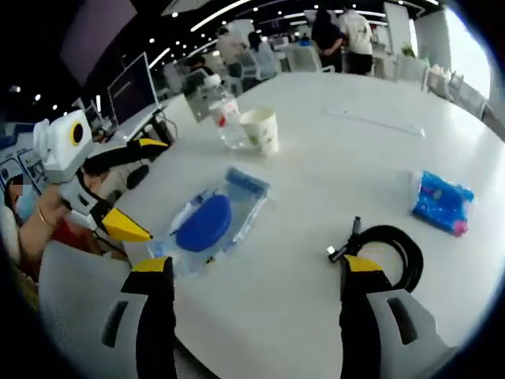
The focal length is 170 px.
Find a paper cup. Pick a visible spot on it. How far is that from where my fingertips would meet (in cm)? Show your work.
Where the fingertips would meet: at (269, 254), depth ≈ 12.8 cm
Paper cup: at (258, 134), depth ≈ 29.0 cm
Forward = object depth − fingertip depth = 29.0 − 12.8 = 16.2 cm
Right of the fingertips ≈ -0.7 cm
Down from the fingertips ≈ -14.8 cm
Total distance = √(forward² + right² + down²) = √(16.2² + (-0.7)² + (-14.8)²) = 22.0 cm
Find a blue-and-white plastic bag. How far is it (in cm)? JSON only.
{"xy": [246, 191], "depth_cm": 24.9}
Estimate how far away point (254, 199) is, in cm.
23.4
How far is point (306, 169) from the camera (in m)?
0.275
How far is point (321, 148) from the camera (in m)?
0.302
